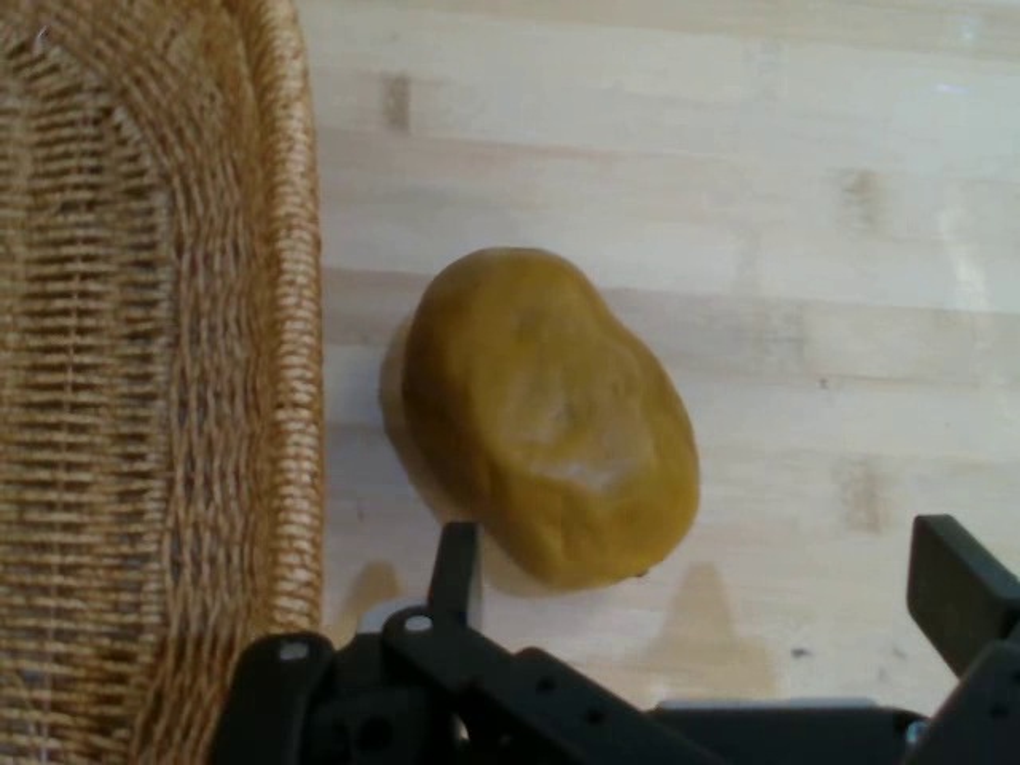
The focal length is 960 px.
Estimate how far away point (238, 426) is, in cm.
25.4
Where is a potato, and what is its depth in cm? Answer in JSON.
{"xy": [550, 413], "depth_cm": 22.4}
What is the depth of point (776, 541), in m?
0.269
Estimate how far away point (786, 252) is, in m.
0.301
